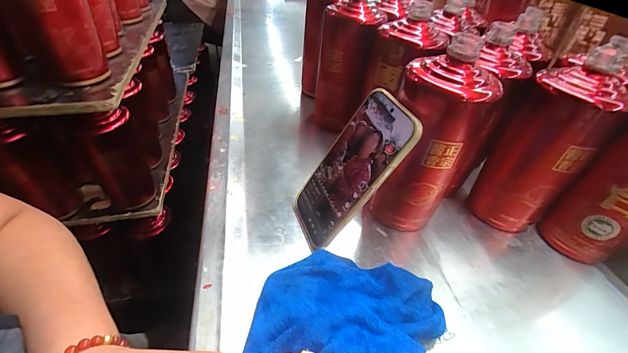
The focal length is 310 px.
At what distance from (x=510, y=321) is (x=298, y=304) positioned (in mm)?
199

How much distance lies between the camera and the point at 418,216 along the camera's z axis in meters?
0.329

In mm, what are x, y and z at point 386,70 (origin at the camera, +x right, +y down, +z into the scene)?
(85, -126, 364)

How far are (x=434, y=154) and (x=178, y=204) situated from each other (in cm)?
72.9

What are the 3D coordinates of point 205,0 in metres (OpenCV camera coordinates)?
(-0.430, -0.694, 1.213)

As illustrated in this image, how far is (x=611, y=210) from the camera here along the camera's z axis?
290 millimetres

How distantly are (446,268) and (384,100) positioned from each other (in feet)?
0.603

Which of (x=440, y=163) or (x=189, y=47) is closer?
(x=440, y=163)

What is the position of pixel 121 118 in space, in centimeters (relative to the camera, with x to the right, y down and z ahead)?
(-28.9, -8.7, 46.2)

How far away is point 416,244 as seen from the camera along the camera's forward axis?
1.111 ft

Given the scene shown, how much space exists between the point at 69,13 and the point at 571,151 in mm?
566

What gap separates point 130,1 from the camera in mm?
581

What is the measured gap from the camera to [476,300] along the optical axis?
0.960 feet

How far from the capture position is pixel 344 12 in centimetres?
39.8

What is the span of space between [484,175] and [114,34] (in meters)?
0.580

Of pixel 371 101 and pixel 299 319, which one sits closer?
pixel 299 319

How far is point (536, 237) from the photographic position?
35.4 centimetres

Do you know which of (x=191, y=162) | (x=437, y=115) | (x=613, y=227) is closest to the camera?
(x=437, y=115)

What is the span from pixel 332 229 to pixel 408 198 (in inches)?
3.32

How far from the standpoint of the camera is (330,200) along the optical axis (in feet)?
1.030

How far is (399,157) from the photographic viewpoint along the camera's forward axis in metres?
0.255

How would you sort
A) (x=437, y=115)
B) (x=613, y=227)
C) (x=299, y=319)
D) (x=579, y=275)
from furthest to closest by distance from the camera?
(x=579, y=275), (x=613, y=227), (x=437, y=115), (x=299, y=319)
